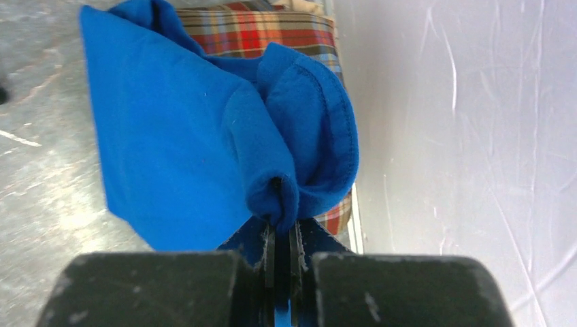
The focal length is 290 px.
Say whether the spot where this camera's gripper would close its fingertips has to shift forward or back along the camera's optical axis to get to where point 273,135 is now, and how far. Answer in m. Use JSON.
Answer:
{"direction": "back", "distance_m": 0.027}

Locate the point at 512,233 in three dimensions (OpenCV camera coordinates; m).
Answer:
(0.191, 0.058, 0.247)

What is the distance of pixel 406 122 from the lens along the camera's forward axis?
33.7 cm

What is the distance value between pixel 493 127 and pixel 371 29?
184 millimetres

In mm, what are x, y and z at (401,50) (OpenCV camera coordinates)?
(122, -122, 314)

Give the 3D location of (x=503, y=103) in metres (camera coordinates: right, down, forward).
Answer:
(0.168, -0.048, 0.227)

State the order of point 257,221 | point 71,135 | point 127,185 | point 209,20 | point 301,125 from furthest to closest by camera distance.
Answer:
point 71,135
point 209,20
point 127,185
point 301,125
point 257,221

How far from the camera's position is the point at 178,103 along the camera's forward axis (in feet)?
0.643

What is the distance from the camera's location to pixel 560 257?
0.216m

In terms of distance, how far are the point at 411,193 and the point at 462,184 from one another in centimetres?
8.5

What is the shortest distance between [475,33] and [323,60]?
0.468ft

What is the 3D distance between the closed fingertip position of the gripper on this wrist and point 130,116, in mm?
152

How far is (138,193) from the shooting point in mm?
247

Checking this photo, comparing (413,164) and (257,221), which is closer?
(257,221)

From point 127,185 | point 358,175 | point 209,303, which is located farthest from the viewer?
point 358,175

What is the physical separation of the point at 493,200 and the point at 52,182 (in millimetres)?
447

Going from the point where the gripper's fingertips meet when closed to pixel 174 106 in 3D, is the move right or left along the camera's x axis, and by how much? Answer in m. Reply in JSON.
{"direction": "left", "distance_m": 0.076}

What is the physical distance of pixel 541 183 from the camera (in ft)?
0.704

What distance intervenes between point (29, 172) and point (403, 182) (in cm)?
43.1

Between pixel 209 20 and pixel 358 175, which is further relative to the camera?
pixel 358 175

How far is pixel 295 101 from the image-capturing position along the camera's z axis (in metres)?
0.133

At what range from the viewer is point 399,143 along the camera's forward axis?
360 mm

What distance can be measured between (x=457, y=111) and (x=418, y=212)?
14.2 centimetres

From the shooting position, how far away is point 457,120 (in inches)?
10.69

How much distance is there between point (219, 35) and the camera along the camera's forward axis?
0.926ft

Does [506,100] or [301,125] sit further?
[506,100]

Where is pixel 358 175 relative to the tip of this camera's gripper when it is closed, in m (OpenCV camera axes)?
(0.119, 0.001, 0.335)
